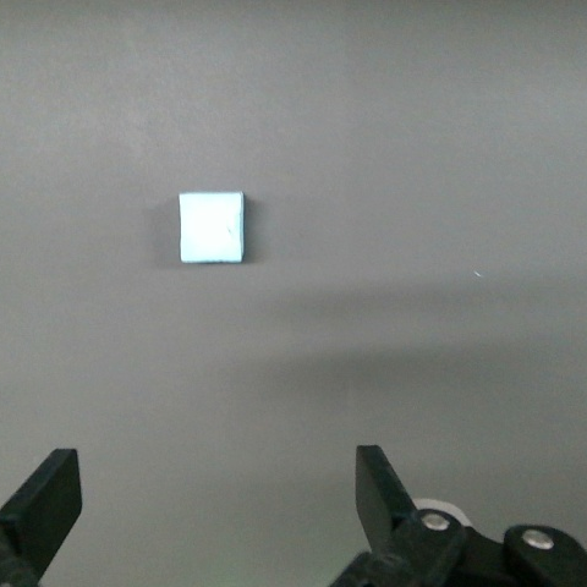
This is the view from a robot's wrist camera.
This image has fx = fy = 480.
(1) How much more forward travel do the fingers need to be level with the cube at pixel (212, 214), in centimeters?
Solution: 31.5
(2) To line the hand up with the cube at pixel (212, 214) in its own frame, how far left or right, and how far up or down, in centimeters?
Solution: 2.7 left / 11.8 up
